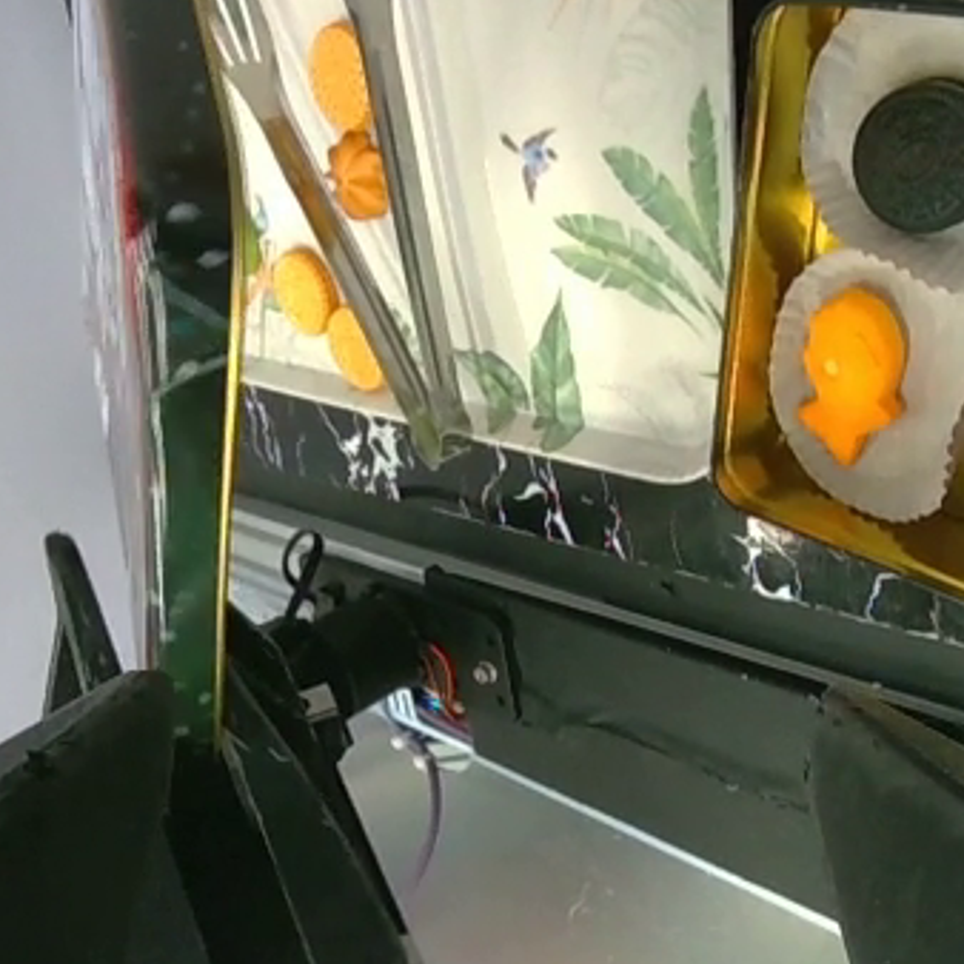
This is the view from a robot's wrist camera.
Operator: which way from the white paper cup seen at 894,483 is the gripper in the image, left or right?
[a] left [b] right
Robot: a
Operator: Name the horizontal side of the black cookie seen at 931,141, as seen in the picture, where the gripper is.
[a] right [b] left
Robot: b
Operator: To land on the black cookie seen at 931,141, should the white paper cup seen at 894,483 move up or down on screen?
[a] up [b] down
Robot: a
